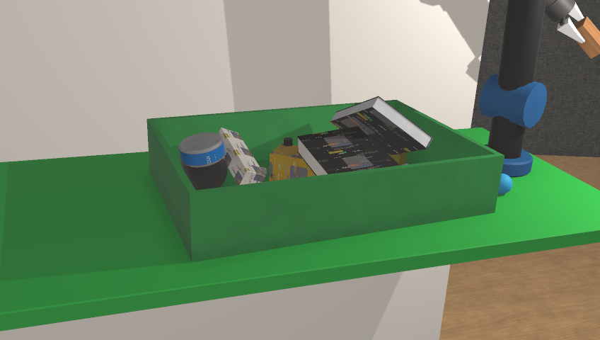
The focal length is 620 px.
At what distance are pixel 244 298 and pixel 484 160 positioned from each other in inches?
34.87

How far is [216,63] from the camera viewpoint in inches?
58.84

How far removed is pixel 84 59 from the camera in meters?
1.396

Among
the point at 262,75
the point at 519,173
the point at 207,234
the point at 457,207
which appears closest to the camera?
the point at 207,234

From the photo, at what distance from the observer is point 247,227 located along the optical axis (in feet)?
3.311

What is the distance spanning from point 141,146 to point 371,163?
25.59 inches

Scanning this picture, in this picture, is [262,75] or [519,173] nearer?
[519,173]

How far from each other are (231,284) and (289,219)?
0.154m

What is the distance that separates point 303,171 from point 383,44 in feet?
1.788

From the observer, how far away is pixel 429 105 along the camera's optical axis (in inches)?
68.03

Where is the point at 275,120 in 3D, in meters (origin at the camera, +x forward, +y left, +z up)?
(1.391, 0.055, 0.112)

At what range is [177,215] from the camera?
107.4 centimetres

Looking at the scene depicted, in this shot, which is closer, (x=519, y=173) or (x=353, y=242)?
(x=353, y=242)

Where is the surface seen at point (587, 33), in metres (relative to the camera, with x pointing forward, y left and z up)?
(1.512, -0.703, 0.333)

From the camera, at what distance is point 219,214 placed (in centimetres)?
98.2

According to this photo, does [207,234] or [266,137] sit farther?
[266,137]

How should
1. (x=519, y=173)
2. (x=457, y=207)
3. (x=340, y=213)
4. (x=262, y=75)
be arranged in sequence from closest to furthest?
1. (x=340, y=213)
2. (x=457, y=207)
3. (x=519, y=173)
4. (x=262, y=75)

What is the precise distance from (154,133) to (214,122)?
0.537ft

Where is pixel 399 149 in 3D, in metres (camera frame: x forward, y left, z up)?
(1.320, -0.212, 0.043)

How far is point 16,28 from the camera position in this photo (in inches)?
52.35

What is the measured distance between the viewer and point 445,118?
1762 mm

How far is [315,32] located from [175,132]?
0.463m

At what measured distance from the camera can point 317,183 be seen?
1.030 meters
